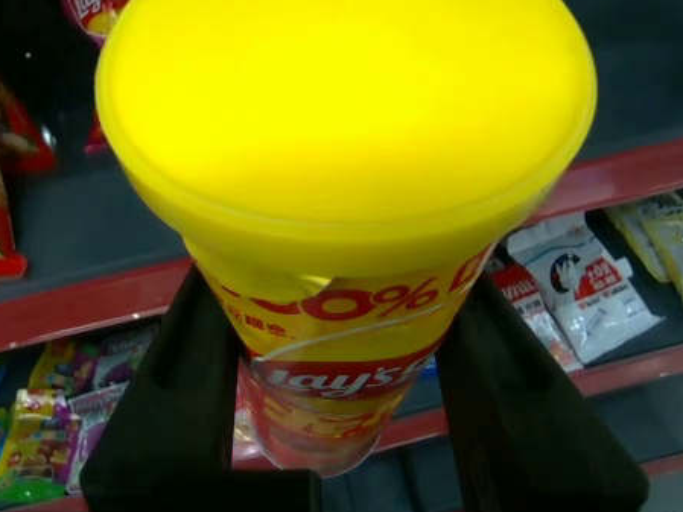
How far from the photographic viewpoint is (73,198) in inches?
16.57

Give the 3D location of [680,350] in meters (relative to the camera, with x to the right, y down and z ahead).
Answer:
(0.481, 0.135, 0.750)

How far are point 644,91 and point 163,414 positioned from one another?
484 millimetres

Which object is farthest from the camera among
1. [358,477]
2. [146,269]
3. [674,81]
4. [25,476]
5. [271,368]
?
[358,477]

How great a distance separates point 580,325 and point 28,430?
2.678 ft

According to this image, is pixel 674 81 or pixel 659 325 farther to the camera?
pixel 659 325

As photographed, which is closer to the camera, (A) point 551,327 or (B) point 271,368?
(B) point 271,368

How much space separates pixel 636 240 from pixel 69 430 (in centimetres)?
89.9

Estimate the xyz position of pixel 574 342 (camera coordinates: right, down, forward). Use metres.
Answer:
(0.330, 0.124, 0.738)

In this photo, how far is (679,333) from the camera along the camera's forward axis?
754 mm

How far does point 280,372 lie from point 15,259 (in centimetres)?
35.7

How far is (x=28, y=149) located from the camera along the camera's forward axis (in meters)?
0.452

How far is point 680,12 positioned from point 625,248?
14.82 inches

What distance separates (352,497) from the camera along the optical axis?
977mm

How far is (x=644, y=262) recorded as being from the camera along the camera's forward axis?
808 mm

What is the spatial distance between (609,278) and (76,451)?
81.0 cm

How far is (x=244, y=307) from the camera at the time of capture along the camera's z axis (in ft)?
0.248

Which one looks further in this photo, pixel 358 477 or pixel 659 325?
pixel 358 477

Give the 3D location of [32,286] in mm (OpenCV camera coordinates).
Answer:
(-231, 23, 349)

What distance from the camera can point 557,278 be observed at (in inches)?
30.18

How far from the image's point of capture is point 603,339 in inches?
29.16

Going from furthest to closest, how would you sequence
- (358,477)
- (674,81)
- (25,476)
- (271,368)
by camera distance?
(358,477), (25,476), (674,81), (271,368)

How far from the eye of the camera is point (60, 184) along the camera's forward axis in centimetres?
43.8
